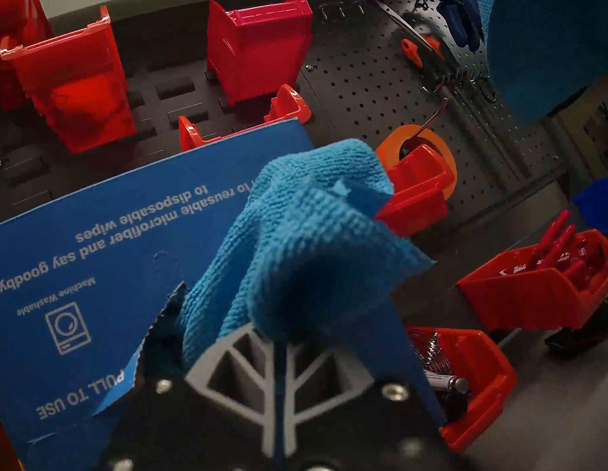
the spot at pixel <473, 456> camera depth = 32.1 cm
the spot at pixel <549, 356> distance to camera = 42.6 cm
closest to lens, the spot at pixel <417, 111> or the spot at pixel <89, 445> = the spot at pixel <89, 445>
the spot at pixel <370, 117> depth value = 50.6 cm
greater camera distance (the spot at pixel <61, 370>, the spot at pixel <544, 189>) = the spot at pixel <544, 189>
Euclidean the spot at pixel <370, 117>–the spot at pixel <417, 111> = 9.1 cm
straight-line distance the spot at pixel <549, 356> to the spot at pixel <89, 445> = 53.9 cm
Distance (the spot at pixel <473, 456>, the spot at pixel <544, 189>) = 52.2 cm
